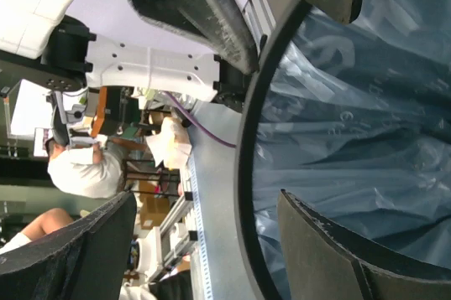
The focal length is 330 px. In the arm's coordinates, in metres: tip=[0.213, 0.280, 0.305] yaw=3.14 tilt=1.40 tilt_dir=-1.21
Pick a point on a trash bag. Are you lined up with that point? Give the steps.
Trash bag: pixel (369, 131)
Spot straight below the gripper: (397, 213)
Error right in the image ≈ -0.012 m
Error up in the image ≈ 0.059 m
Image right, in the arm's axes = (cos(yaw), sin(yaw)) = (cos(3.14), sin(3.14)) = (-1.000, 0.002)
Image up, in the arm's axes = (-sin(yaw), cos(yaw)) = (-0.002, -1.000)
Move = error right × image right + error up × image up = -0.012 × (-1.000, 0.002) + 0.059 × (-0.002, -1.000) = (0.012, -0.059) m
Goal = tip + move = (0.213, 0.280) + (0.012, -0.059) = (0.225, 0.221) m
Distance to move = √(0.012² + (-0.059)²) = 0.060 m
Lined up (within 0.02 m)? 0.060 ≥ 0.02, so no
